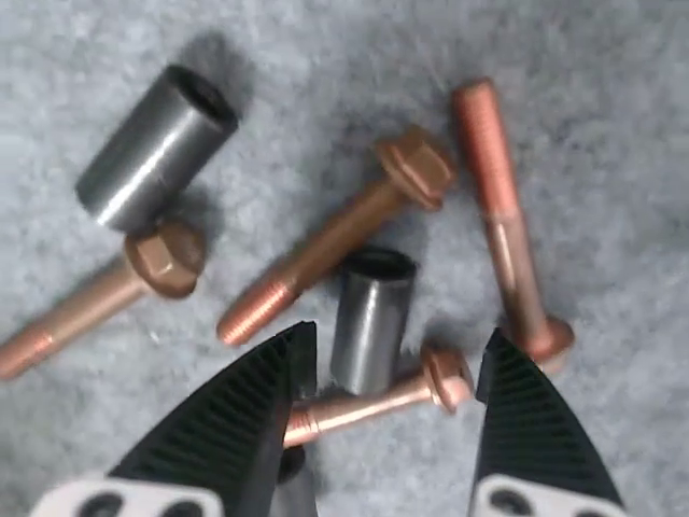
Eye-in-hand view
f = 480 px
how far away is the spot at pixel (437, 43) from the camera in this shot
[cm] roughly 10.4 cm
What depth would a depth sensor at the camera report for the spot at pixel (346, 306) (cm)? roughly 12.0 cm
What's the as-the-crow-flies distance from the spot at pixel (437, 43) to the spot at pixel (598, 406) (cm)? roughly 11.9 cm
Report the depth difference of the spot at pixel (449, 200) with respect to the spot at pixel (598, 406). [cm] roughly -3.2 cm
